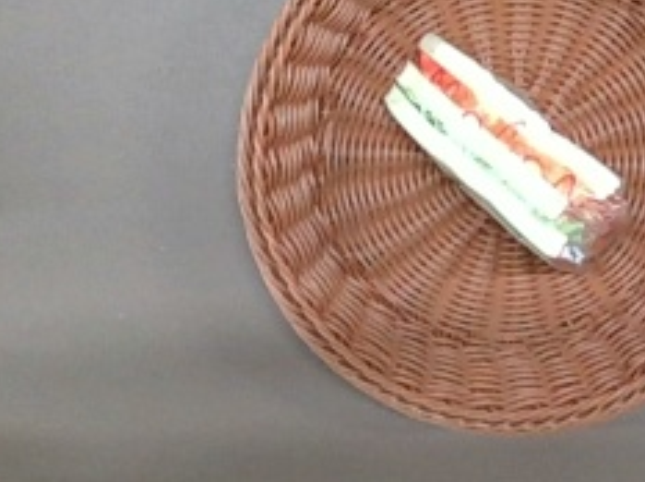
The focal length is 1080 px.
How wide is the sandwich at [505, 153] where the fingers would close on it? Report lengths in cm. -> Probably around 5.1cm.
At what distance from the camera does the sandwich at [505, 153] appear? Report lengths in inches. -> Maybe 21.0in.
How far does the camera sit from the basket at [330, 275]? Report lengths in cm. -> 60.6cm.
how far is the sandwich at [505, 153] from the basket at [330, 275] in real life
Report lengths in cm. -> roughly 13.1cm
